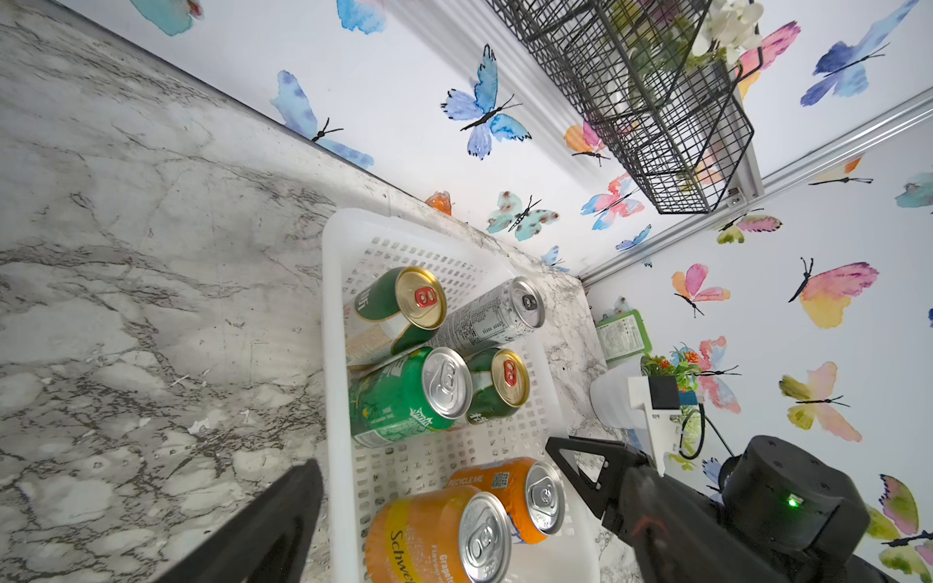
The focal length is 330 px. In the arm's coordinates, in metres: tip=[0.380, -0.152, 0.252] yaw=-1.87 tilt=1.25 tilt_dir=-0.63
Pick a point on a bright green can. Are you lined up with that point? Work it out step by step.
Bright green can: pixel (409, 399)
Spot straight below the gripper: (241, 528)
Gap right in the picture: about 0.059 m
Gap up in the picture: about 0.073 m
Picture right, in the arm's axes = (cos(yaw), sin(yaw)) = (cos(-1.87), sin(-1.87)) = (-0.295, -0.956)
Picture up, in the arm's axes = (-sin(yaw), cos(yaw)) = (0.956, -0.295)
Move = gap right * picture right + gap up * picture up = 0.059 * (-0.295, -0.956) + 0.073 * (0.956, -0.295) = (0.052, -0.078) m
New position = tip + move = (0.380, -0.152) + (0.052, -0.078) = (0.432, -0.230) m
Length of the move = sqrt(0.052^2 + (-0.078)^2) = 0.094 m
Lined up (within 0.02 m)? 0.094 >= 0.02, so no
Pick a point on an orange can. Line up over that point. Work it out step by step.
Orange can: pixel (439, 537)
Spot straight below the gripper: (241, 528)
Gap right in the picture: about 0.099 m
Gap up in the picture: about -0.006 m
Picture right, in the arm's axes = (cos(yaw), sin(yaw)) = (cos(-1.87), sin(-1.87)) = (-0.295, -0.956)
Picture up, in the arm's axes = (-sin(yaw), cos(yaw)) = (0.956, -0.295)
Move = gap right * picture right + gap up * picture up = 0.099 * (-0.295, -0.956) + (-0.006) * (0.956, -0.295) = (-0.035, -0.093) m
New position = tip + move = (0.380, -0.152) + (-0.035, -0.093) = (0.345, -0.245) m
Length of the move = sqrt((-0.035)^2 + (-0.093)^2) = 0.099 m
Lined up before the move (within 0.02 m)? 0.099 >= 0.02, so no
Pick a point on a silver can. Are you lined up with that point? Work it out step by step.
Silver can: pixel (503, 314)
Spot straight below the gripper: (241, 528)
Gap right in the picture: about 0.137 m
Gap up in the picture: about 0.165 m
Picture right, in the arm's axes = (cos(yaw), sin(yaw)) = (cos(-1.87), sin(-1.87)) = (-0.295, -0.956)
Picture up, in the arm's axes = (-sin(yaw), cos(yaw)) = (0.956, -0.295)
Move = gap right * picture right + gap up * picture up = 0.137 * (-0.295, -0.956) + 0.165 * (0.956, -0.295) = (0.117, -0.180) m
New position = tip + move = (0.380, -0.152) + (0.117, -0.180) = (0.497, -0.332) m
Length of the move = sqrt(0.117^2 + (-0.180)^2) = 0.215 m
Lined up (within 0.02 m)? 0.215 >= 0.02, so no
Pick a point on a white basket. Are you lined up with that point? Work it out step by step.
White basket: pixel (371, 244)
Spot straight below the gripper: (241, 528)
Gap right in the picture: about 0.008 m
Gap up in the picture: about 0.199 m
Picture right, in the arm's axes = (cos(yaw), sin(yaw)) = (cos(-1.87), sin(-1.87)) = (-0.295, -0.956)
Picture up, in the arm's axes = (-sin(yaw), cos(yaw)) = (0.956, -0.295)
Move = gap right * picture right + gap up * picture up = 0.008 * (-0.295, -0.956) + 0.199 * (0.956, -0.295) = (0.188, -0.066) m
New position = tip + move = (0.380, -0.152) + (0.188, -0.066) = (0.568, -0.218) m
Length of the move = sqrt(0.188^2 + (-0.066)^2) = 0.199 m
Lined up (within 0.02 m)? 0.199 >= 0.02, so no
